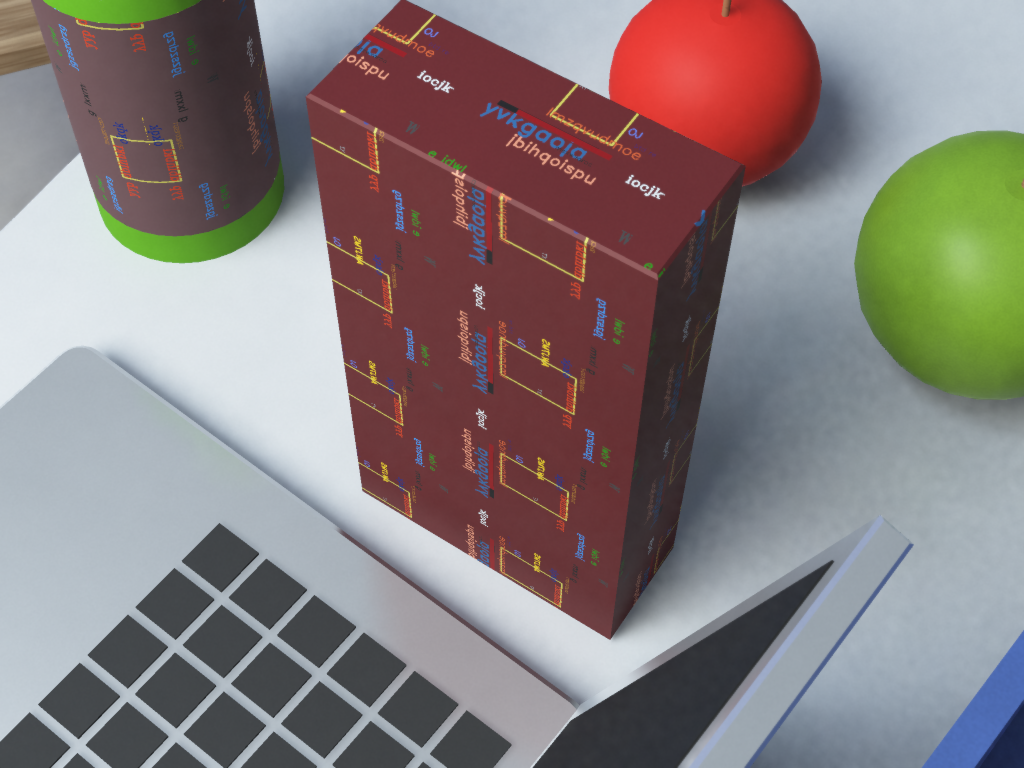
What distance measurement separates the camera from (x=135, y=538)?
1.615ft

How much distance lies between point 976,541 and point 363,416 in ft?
0.629

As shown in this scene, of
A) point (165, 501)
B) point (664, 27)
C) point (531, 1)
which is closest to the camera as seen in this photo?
point (165, 501)

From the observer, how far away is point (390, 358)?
1.428 feet

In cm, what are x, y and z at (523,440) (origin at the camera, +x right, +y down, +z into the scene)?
(0.3, 1.5, 42.5)

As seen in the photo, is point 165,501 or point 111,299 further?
point 111,299

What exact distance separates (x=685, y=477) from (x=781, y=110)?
14.0 cm

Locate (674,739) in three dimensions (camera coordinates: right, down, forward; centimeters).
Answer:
(2.9, 6.4, 29.8)

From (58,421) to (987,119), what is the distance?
1.122 ft

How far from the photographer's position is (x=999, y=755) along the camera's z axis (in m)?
0.381

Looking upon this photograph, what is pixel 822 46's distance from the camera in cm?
61.9

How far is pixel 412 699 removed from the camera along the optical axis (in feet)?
1.522

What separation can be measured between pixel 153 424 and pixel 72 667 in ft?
0.269

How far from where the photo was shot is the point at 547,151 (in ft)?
1.167

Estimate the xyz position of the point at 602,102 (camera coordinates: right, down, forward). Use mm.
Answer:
(20, -62, 363)

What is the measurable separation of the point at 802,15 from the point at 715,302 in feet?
0.890

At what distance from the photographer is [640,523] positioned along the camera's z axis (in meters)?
0.443

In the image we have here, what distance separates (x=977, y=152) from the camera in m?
0.494

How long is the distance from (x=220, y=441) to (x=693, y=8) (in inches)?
8.12

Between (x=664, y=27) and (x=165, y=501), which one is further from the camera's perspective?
(x=664, y=27)

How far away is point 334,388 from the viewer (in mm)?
536

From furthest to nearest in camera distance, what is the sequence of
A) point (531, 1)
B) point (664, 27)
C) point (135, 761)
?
point (531, 1)
point (664, 27)
point (135, 761)
